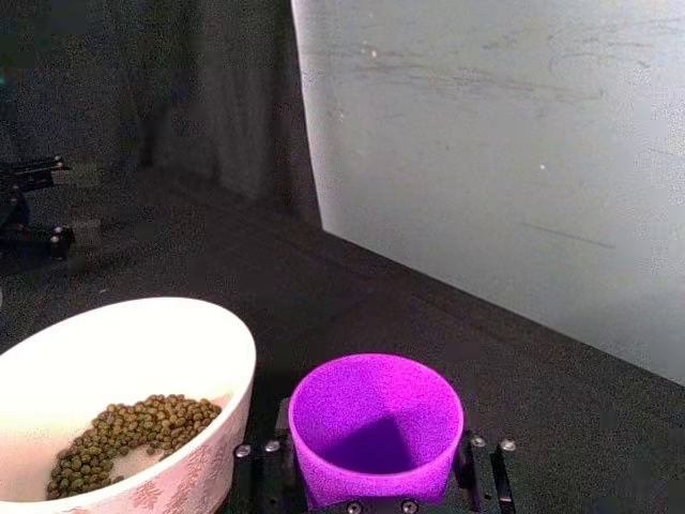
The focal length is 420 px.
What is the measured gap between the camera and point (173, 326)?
0.252 metres

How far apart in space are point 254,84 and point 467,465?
32.11 inches

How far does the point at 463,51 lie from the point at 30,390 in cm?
63.5

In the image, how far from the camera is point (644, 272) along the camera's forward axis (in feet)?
1.772

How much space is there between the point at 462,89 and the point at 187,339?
1.822ft

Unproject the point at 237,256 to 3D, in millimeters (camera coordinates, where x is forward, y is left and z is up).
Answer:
(471, 117, 1)

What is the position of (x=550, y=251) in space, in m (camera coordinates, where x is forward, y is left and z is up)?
(0.620, -0.309, 0.010)

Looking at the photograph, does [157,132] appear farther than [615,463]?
Yes

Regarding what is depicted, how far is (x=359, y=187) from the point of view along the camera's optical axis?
2.855ft

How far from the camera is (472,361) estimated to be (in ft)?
1.005

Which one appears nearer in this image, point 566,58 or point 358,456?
point 358,456

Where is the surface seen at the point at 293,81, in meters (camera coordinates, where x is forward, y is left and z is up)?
(0.773, 0.088, 0.324)

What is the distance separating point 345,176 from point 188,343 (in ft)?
2.243

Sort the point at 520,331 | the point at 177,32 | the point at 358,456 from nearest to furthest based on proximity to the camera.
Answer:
the point at 358,456 → the point at 520,331 → the point at 177,32

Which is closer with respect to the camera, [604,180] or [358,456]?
[358,456]

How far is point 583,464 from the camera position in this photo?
0.772ft

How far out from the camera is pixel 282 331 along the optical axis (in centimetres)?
35.2

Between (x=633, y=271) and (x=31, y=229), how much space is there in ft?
2.149

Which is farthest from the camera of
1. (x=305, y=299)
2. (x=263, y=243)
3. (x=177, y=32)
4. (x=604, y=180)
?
(x=177, y=32)

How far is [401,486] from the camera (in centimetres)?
11.4

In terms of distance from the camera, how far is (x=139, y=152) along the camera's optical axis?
0.808 metres

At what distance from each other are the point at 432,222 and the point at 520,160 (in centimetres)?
19.8

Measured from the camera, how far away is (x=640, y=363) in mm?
587
